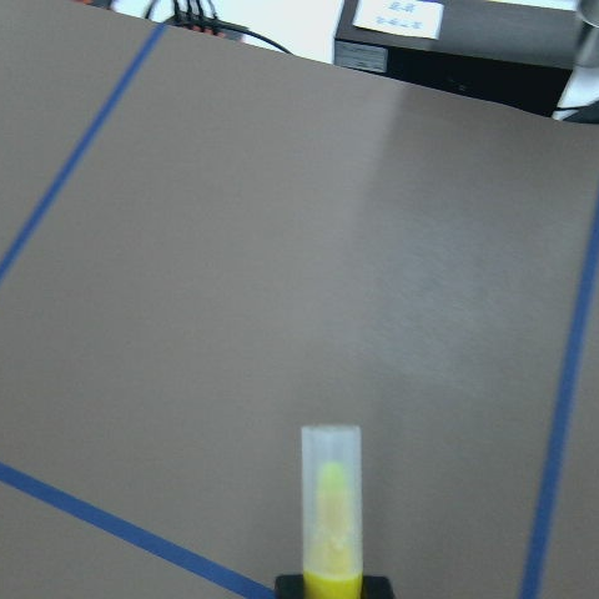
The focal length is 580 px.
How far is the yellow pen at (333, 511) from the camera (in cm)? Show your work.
Real span ≈ 1.6 cm
Edge pixels: (304, 512), (361, 511)
Span in pixels = √((361 − 304)² + (512 − 511)²) = 57 px
Depth = focal length × real span ÷ span in pixels = 580 × 1.6 ÷ 57 = 16.3 cm
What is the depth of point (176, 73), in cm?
62.4
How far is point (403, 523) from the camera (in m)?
0.39
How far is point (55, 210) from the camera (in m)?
0.57
